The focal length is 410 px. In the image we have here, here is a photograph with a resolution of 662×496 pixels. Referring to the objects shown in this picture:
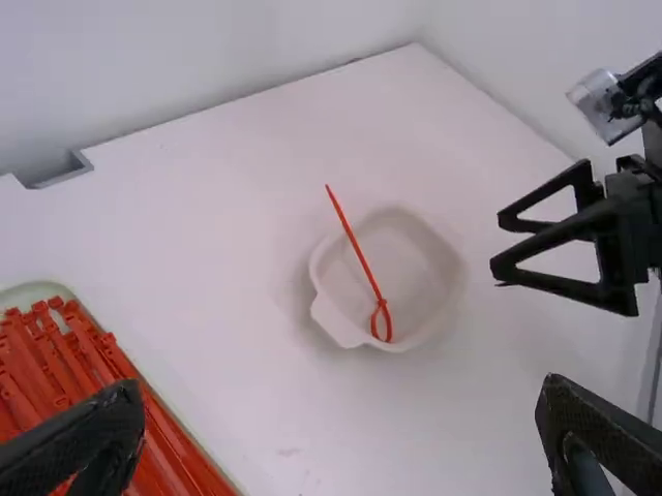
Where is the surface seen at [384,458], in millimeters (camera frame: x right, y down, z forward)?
(40, 185, 360)

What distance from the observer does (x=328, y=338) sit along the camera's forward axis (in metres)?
0.409

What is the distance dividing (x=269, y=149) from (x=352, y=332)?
29.0 cm

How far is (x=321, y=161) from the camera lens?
1.842 feet

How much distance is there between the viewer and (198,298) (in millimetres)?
386

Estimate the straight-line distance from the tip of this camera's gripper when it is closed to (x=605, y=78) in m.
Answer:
0.240

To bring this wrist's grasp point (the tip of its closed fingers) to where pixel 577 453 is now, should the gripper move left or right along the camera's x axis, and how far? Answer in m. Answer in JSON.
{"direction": "right", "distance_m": 0.048}

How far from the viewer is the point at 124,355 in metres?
0.322

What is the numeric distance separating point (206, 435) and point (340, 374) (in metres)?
0.132

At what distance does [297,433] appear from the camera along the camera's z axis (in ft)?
1.138

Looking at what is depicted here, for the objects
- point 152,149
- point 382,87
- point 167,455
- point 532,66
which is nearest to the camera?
point 167,455

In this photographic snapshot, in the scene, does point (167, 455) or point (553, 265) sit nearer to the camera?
point (167, 455)

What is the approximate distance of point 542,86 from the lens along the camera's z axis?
0.817 metres

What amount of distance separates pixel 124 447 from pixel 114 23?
0.441 meters

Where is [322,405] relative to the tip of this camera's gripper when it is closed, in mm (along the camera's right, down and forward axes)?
(-17, 106, 273)

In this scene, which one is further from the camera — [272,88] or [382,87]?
[382,87]

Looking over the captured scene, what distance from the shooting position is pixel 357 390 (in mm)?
388

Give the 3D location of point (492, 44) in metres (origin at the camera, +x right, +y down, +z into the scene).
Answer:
(0.320, -0.434, 0.838)

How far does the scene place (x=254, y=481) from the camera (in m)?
0.315

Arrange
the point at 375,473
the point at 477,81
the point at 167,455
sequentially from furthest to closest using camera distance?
1. the point at 477,81
2. the point at 375,473
3. the point at 167,455

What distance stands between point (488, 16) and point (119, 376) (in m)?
0.904

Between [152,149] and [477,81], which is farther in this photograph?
[477,81]

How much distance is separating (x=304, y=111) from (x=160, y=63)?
219 mm

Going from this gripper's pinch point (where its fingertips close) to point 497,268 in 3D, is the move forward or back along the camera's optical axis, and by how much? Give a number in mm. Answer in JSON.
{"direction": "forward", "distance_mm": 163}

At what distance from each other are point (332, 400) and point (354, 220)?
19.8 centimetres

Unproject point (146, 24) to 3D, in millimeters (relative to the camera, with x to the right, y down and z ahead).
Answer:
(-202, -238, 417)

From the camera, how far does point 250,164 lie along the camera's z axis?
513mm
